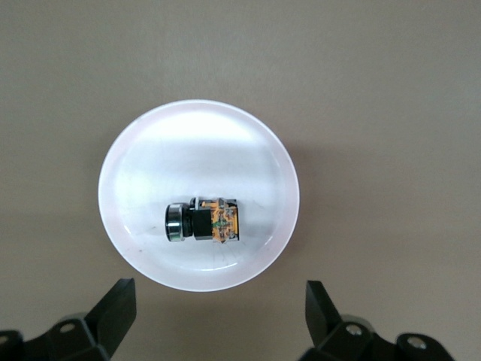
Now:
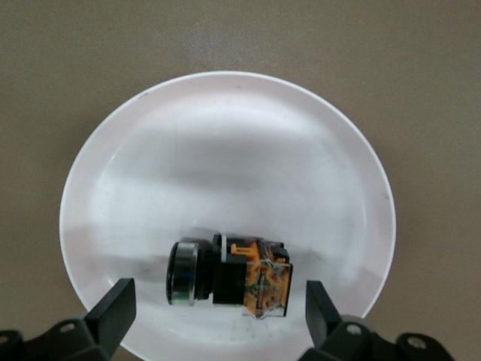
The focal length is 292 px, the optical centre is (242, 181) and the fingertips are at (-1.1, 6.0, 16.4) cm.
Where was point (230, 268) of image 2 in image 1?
[201, 213]
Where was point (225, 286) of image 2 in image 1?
[199, 225]
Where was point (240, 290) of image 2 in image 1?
[209, 226]
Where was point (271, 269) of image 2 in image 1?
[226, 211]
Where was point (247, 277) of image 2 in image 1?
[212, 217]
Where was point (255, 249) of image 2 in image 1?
[217, 203]
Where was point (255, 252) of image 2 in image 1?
[217, 204]
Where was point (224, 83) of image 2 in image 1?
[185, 108]
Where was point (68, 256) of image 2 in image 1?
[106, 223]
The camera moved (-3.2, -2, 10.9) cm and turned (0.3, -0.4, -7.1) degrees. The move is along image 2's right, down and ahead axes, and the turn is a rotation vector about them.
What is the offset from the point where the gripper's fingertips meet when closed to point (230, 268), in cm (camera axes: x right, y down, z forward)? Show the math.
In image 1: (201, 213)
Lens distortion: small
Corrected for the turn = (201, 213) rotated by (-0.3, 0.4, 7.1) degrees = (199, 209)
Shift in y = 209 − 268 = -59 px
Pixels from centre = 209 − 181 = 28 px
Depth = (focal length × move down − pixels from centre × move ahead) ÷ shift = (292 × (-2) − 28 × 10.9) ÷ (-59) = (-584 − 305.2) ÷ (-59) = -889.2 ÷ (-59) = 15.1 cm
Right of the camera = (x − centre x) × depth ÷ focal length = (230 − 242) × 15.1 ÷ 292 = -0.6 cm
Down from the camera = (y − centre y) × depth ÷ focal length = (268 − 181) × 15.1 ÷ 292 = 4.5 cm
Offset = (right, down, depth) − fingertips = (-0.6, 4.5, 15.1) − (-1.1, 6.0, 16.4) = (0.5, -1.5, -1.3) cm
Between the fingers? maybe
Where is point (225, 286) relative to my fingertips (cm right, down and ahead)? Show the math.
In image 1: (199, 225)
Lens distortion: small
Corrected for the turn = (199, 225) rotated by (-0.3, 0.4, 7.1) degrees = (196, 221)
Shift in y = 221 − 286 = -65 px
Pixels from centre = 221 − 181 = 40 px
Depth = (focal length × move down − pixels from centre × move ahead) ÷ shift = (292 × (-2) − 40 × 10.9) ÷ (-65) = (-584 − 436) ÷ (-65) = -1020 ÷ (-65) = 15.7 cm
Right of the camera = (x − centre x) × depth ÷ focal length = (225 − 242) × 15.7 ÷ 292 = -0.9 cm
Down from the camera = (y − centre y) × depth ÷ focal length = (286 − 181) × 15.7 ÷ 292 = 5.6 cm
Offset = (right, down, depth) − fingertips = (-0.9, 5.6, 15.7) − (-1.1, 6.0, 16.4) = (0.2, -0.4, -0.7) cm
Between the fingers? yes
